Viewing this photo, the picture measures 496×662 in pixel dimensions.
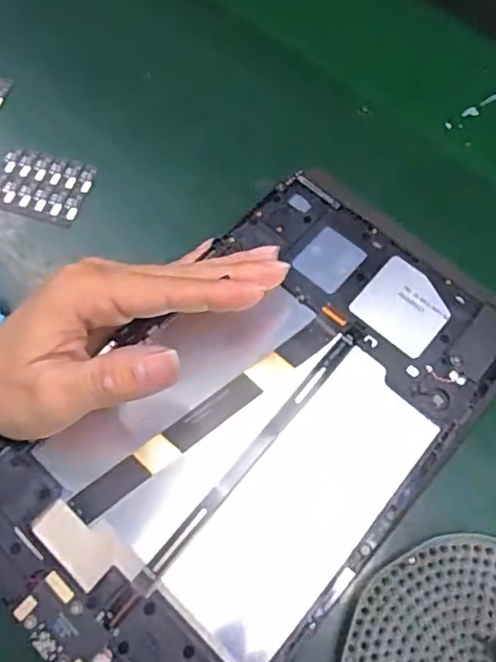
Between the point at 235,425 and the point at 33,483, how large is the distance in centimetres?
9.2

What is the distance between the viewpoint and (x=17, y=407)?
25.2 cm

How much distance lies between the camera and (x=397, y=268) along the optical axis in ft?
1.032

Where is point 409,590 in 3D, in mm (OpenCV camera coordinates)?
(71, 110, 279)

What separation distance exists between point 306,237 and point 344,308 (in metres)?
0.045

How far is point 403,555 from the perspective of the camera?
0.282 meters

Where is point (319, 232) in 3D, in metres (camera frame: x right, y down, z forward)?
(0.039, -0.055, 0.323)

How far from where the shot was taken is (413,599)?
278mm

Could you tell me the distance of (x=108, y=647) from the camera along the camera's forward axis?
0.258 meters

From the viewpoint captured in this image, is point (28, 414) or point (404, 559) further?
point (404, 559)

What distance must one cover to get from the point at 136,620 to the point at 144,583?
0.013 metres

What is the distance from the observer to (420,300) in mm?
308

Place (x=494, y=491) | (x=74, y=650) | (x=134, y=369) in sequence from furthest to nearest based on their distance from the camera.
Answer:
(x=494, y=491)
(x=74, y=650)
(x=134, y=369)

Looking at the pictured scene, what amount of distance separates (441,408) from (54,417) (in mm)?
170

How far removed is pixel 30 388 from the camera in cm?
24.8

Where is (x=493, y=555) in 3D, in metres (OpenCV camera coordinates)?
(0.110, 0.097, 0.281)

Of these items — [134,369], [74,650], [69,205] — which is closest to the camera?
[134,369]

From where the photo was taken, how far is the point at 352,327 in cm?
30.1

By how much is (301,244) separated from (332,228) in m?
0.020

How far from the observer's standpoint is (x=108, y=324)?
0.881 ft

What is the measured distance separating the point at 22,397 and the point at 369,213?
195mm

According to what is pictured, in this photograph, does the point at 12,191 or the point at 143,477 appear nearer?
the point at 143,477

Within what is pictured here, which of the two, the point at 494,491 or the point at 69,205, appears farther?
the point at 69,205
